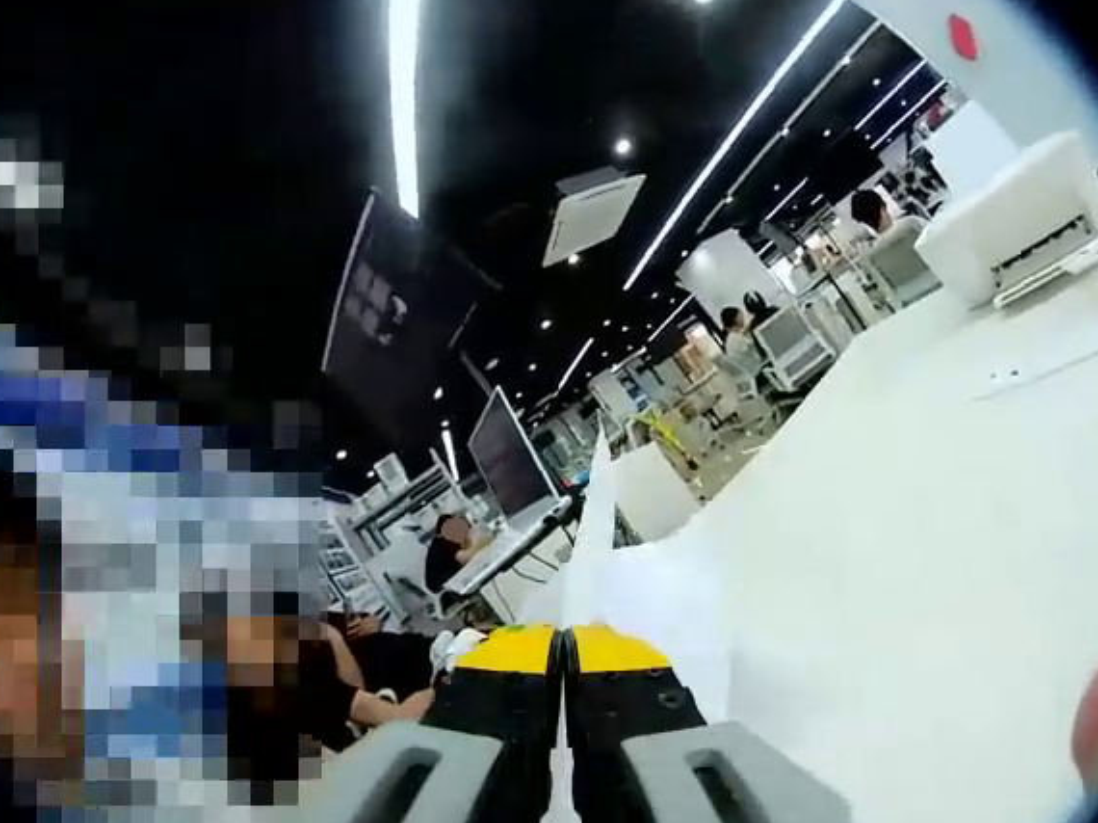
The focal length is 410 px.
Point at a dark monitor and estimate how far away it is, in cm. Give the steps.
Position in the image: (505, 457)
Edge pixels: (482, 415), (532, 504)
Apparent size = √((532 - 482)² + (504 - 415)²) = 102 px
Physical size ≈ 22.2 cm
Distance = focal length · physical size / apparent size = 410 · 22.2 / 102 = 89.2 cm
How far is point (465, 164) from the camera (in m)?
2.166
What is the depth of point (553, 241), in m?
3.145
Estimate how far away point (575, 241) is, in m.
3.338
